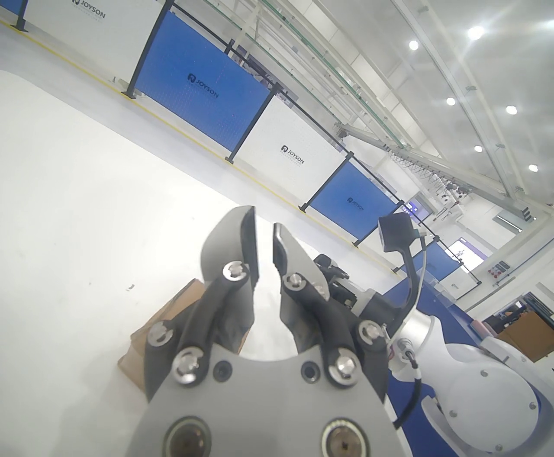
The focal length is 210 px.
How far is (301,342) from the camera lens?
8.9 cm

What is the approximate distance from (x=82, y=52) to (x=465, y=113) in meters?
6.589

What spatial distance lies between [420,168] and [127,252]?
723.6 centimetres

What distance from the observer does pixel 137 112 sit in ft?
7.930

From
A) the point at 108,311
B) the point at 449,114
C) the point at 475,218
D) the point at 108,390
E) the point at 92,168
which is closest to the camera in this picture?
the point at 108,390

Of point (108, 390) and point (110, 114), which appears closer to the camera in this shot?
point (108, 390)

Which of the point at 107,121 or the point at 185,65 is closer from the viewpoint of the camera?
the point at 107,121

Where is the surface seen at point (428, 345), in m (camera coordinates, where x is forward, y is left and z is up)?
(0.195, -0.158, -0.116)

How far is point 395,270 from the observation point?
4.441 metres

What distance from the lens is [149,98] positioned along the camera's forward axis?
8.929ft

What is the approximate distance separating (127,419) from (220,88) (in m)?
3.153

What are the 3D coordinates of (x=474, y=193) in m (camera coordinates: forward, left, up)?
(5.384, -5.672, 0.957)

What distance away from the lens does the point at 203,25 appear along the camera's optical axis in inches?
91.62

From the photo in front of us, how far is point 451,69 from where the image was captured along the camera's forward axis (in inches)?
133.77

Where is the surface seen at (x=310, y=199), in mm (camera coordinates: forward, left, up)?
(3543, -701, 497)

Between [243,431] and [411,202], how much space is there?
720.6cm

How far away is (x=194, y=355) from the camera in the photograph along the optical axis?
60 millimetres

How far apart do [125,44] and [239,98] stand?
1480mm

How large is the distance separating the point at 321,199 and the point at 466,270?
4.001 m

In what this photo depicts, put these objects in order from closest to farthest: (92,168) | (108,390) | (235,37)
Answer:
1. (108,390)
2. (92,168)
3. (235,37)

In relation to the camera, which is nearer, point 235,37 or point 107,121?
point 107,121

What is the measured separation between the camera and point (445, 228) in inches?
225.64

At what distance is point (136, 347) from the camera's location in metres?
0.159
